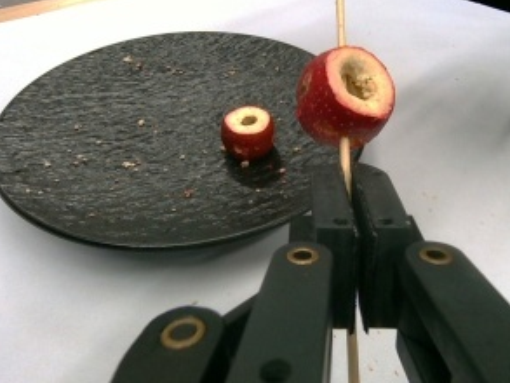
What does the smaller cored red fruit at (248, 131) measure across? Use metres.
0.031 metres.
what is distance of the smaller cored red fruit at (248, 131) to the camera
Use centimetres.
20.5 centimetres.
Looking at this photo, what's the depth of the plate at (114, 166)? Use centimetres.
20.2 centimetres.
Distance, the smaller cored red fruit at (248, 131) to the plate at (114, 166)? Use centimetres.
7.4 centimetres.
